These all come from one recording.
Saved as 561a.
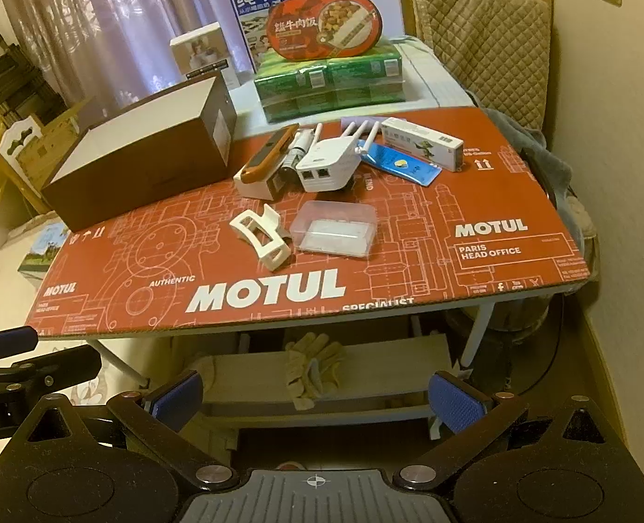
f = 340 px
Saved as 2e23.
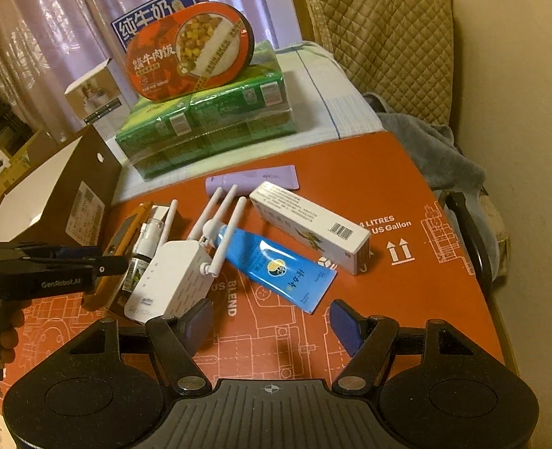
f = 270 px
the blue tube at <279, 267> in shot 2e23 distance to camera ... 0.250 m
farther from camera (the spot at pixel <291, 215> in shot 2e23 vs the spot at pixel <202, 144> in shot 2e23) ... the spot at pixel <202, 144> in shot 2e23
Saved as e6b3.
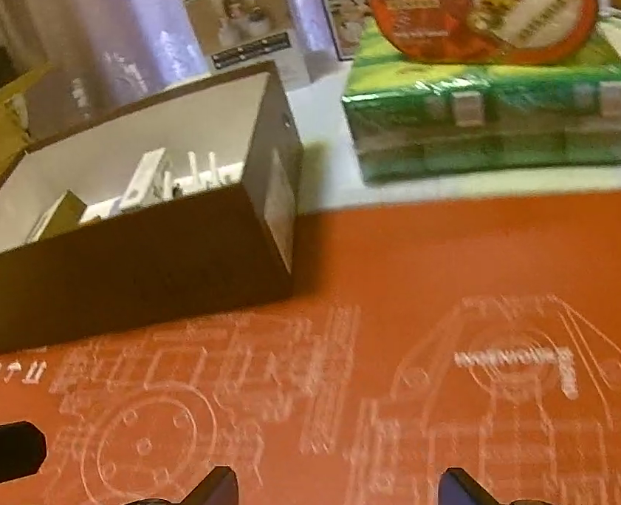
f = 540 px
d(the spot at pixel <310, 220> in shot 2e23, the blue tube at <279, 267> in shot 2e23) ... 0.052 m
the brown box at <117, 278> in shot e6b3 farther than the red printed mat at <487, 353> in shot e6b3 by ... 0.086 m
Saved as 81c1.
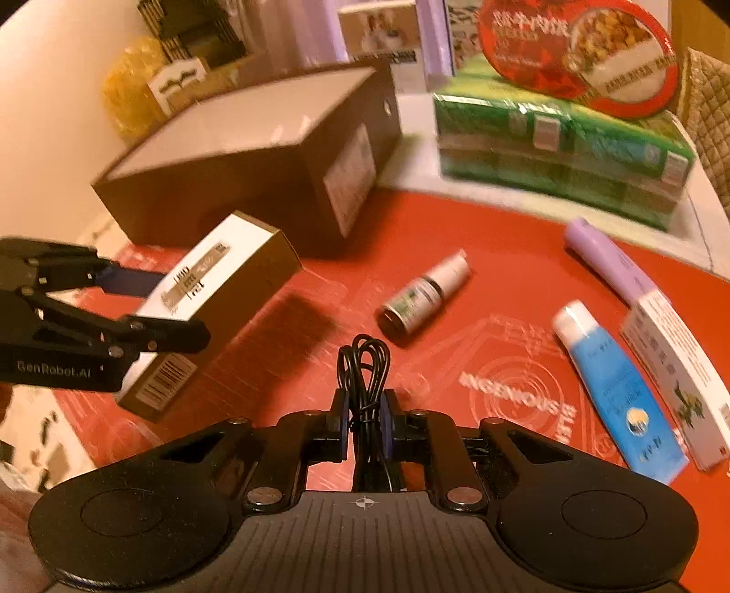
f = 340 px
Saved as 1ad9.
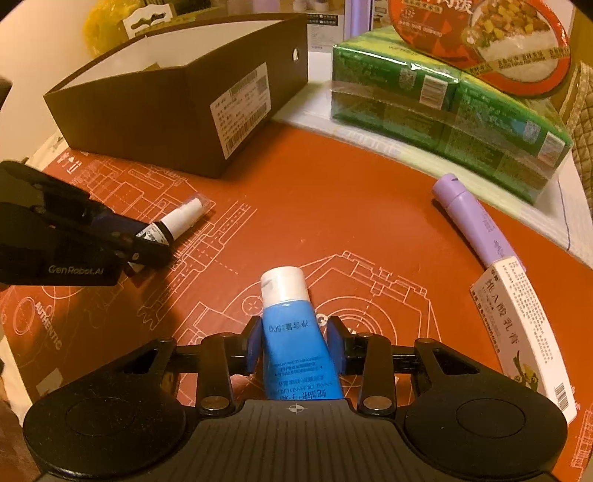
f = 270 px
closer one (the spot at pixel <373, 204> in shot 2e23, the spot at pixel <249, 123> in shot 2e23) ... the spot at pixel <373, 204> in shot 2e23
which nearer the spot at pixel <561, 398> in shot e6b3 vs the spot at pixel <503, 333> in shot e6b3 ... the spot at pixel <561, 398> in shot e6b3
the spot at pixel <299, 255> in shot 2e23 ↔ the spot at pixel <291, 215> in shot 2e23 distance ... 0.038 m
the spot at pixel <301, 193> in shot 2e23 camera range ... 0.316 m
